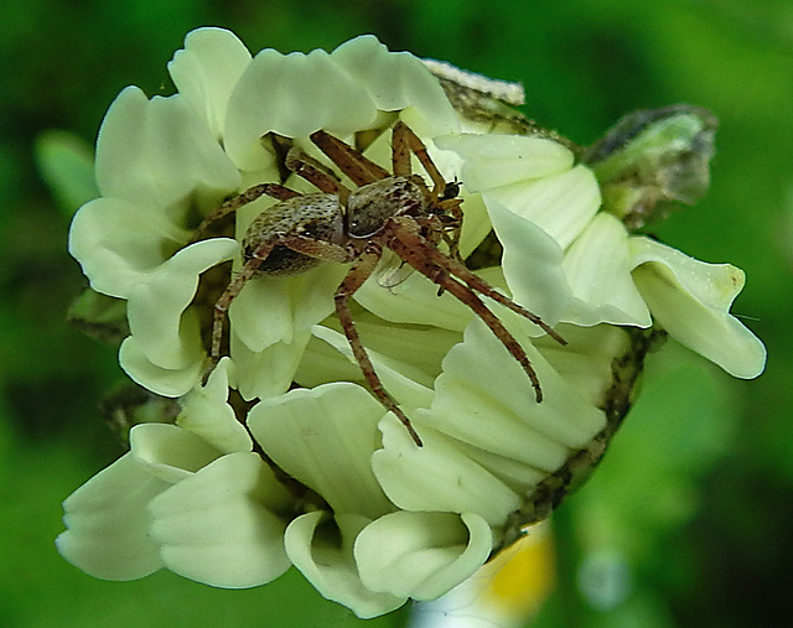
I'm curious how long the spider at pixel (364, 240) is.
1.1 centimetres
How wide should I open the fingers to get around the flower at pixel (419, 341)?
1.7 centimetres
Give your best guess for how wide the spider at pixel (364, 240) is.
0.7 centimetres
How far off is the spider at pixel (364, 240) from the flower at pixel (419, 341)?
0.7 centimetres
What is the depth value of the spider at pixel (364, 240)?
(A) 5.0 centimetres (B) 1.3 centimetres (C) 2.5 centimetres (D) 0.7 centimetres
(A) 5.0 centimetres
